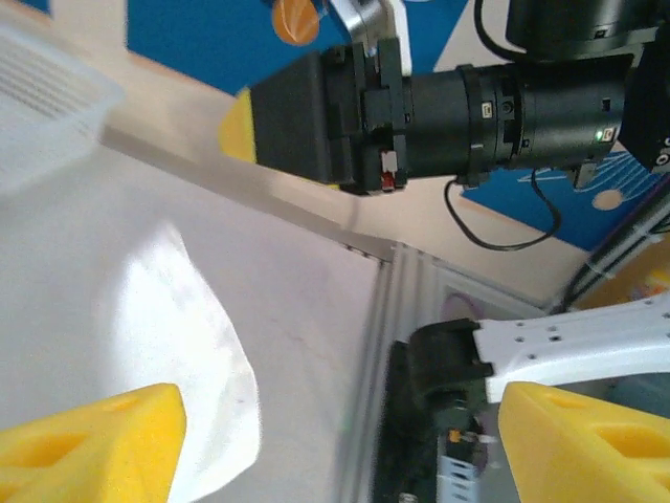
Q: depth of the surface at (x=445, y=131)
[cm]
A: 20.5 centimeters
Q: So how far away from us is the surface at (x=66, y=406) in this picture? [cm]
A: 36.3 centimeters
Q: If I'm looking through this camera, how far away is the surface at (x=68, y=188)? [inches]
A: 21.1 inches
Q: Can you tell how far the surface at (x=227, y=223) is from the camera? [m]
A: 0.593 meters
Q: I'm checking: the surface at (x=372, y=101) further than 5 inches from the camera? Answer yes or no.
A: Yes
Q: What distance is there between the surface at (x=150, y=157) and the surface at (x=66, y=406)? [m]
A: 0.401 meters
